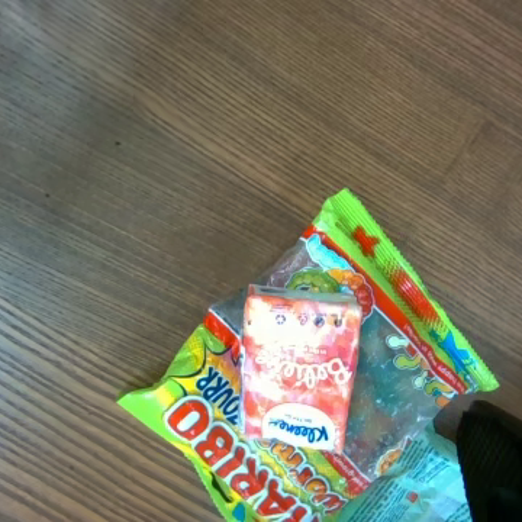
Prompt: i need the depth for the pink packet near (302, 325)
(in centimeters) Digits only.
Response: 20.7

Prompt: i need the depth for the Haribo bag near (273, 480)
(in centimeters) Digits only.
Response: 24.9

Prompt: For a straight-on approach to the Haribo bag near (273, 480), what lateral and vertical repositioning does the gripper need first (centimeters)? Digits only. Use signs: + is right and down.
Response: 2.5, 14.2

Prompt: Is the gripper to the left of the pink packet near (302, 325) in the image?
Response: yes

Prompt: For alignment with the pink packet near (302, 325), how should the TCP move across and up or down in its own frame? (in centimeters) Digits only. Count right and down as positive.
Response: 3.3, 4.4

